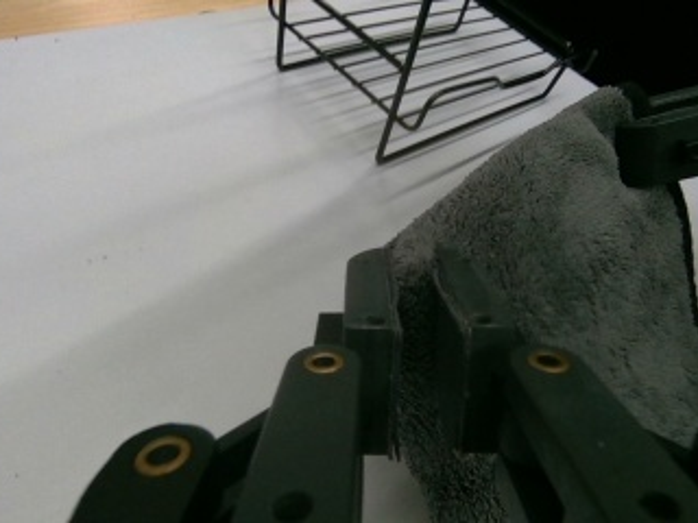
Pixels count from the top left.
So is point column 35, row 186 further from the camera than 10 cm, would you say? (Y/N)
Y
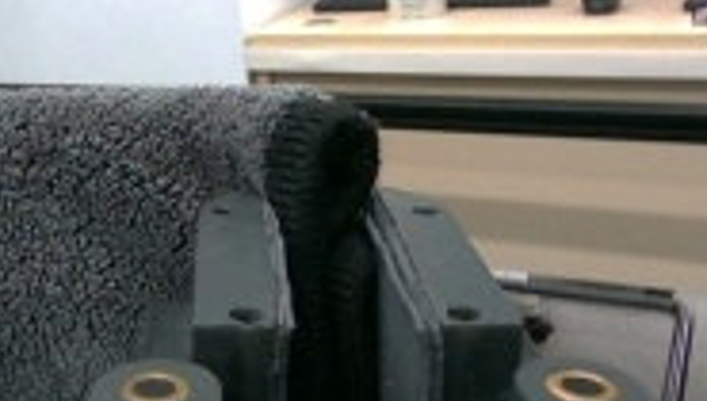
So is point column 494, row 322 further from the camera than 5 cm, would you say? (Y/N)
Y
